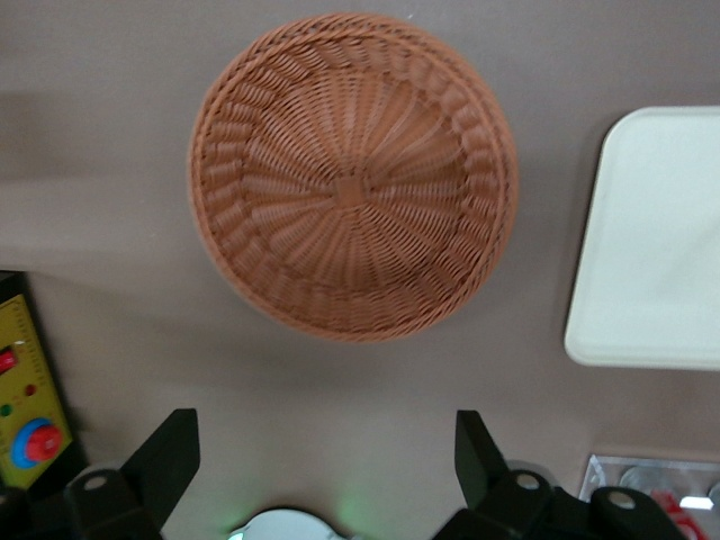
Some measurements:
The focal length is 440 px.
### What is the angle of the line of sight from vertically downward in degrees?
24°

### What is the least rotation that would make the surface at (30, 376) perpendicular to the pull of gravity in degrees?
89°

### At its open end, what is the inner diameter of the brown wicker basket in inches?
10.7 in

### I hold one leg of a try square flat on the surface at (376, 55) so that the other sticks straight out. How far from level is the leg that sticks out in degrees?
27°

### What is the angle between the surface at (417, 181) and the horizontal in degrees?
2°

